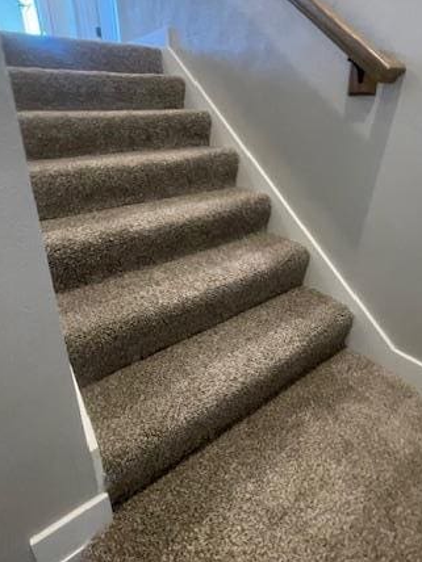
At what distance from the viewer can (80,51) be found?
5.04 feet

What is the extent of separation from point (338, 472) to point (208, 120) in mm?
1391

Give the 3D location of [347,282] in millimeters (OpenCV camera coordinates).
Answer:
(486, 1, 1202)

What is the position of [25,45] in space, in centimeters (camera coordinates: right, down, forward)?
(-78, -101, 144)

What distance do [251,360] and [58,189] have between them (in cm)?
79

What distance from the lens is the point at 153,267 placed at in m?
1.18

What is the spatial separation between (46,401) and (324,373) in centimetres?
84

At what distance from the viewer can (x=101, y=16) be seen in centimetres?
254

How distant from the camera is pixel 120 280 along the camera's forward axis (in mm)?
1101

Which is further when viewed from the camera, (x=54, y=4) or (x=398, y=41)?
(x=54, y=4)

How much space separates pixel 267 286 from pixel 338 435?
19.3 inches

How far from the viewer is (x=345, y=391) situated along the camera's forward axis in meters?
1.09

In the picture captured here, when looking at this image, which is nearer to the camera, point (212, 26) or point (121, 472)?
point (121, 472)

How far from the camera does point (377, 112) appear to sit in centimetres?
91

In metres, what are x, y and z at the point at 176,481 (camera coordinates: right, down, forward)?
(-0.07, 0.45, 0.89)

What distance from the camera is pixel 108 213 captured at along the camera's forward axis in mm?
1202

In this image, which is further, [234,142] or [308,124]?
[234,142]

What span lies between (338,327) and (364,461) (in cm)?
40

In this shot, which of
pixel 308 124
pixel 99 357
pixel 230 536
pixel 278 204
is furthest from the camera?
pixel 278 204

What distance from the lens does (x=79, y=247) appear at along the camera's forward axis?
1.02m

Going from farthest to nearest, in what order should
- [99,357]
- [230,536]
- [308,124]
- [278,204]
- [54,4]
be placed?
[54,4], [278,204], [308,124], [99,357], [230,536]

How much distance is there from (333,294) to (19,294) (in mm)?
1026

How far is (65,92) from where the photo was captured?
1375 millimetres
